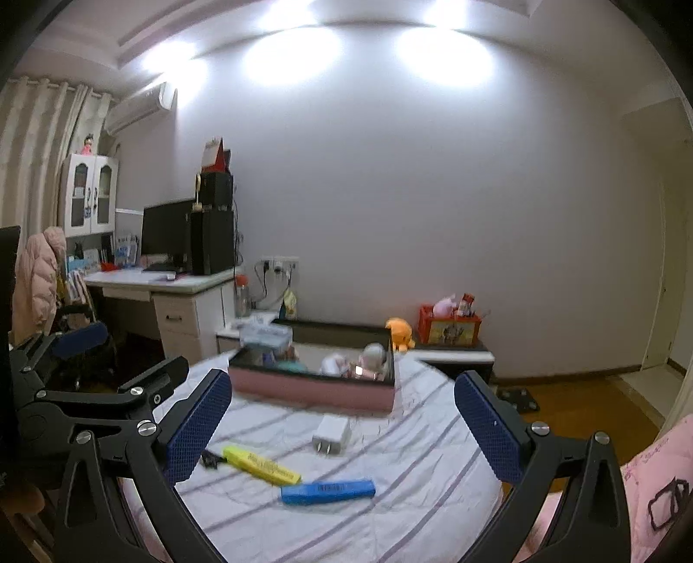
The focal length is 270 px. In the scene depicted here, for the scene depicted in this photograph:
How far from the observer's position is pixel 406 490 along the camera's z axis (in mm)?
237

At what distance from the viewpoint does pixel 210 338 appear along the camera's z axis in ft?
4.146

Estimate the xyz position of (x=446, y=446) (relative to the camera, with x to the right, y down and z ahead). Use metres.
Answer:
(0.143, 0.203, 0.300)

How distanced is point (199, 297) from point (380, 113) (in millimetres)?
1425

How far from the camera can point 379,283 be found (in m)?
1.533

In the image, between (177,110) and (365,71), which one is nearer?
(365,71)

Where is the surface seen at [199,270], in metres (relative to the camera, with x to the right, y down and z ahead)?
(-0.767, -0.145, 1.296)

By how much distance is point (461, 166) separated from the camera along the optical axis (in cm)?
131.1

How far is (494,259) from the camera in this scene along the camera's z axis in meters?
1.410

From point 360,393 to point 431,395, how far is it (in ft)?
0.441

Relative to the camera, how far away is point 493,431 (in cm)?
7.3

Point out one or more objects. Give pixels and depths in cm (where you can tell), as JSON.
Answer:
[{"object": "striped bed sheet", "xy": [390, 455], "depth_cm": 29.5}, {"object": "pink quilt", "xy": [650, 477]}, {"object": "blue highlighter", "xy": [328, 492], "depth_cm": 22.7}, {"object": "white charger plug", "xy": [331, 435], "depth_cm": 31.2}, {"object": "pink storage box", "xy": [312, 388], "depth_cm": 40.0}, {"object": "monitor", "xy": [167, 230], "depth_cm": 145.0}]

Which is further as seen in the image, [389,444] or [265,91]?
[265,91]

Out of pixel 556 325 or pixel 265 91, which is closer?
pixel 265 91

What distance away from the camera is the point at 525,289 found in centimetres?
141.8

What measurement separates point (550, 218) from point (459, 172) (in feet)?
2.323

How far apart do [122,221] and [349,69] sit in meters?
2.175

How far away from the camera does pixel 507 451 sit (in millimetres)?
62
